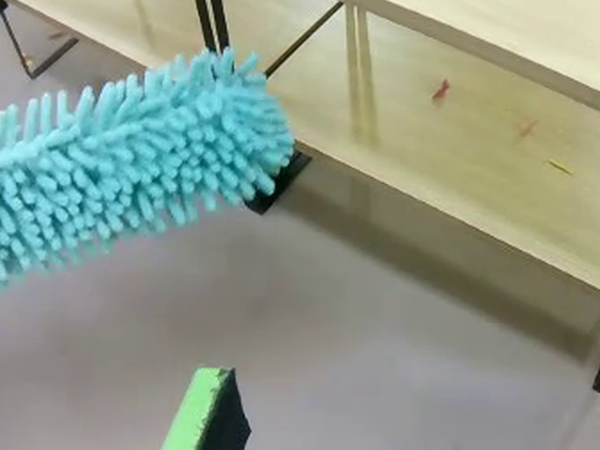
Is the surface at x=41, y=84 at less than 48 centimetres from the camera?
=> no
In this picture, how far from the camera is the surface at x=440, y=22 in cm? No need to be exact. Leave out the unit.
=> 35
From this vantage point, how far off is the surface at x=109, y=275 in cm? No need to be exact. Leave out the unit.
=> 67
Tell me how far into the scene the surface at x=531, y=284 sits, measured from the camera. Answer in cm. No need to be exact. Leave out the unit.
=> 62
